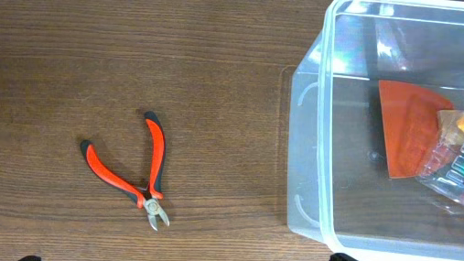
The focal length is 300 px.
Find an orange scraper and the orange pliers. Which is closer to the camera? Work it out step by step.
Orange scraper: pixel (413, 104), depth ≈ 30.1 cm
Orange pliers: pixel (146, 201), depth ≈ 27.1 cm
Depths: 27.1 < 30.1
Closer: orange pliers
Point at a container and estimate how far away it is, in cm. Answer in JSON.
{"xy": [383, 220], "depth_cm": 28.3}
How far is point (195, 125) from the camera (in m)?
0.294
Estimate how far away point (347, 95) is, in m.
0.303
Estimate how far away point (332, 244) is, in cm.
18.3
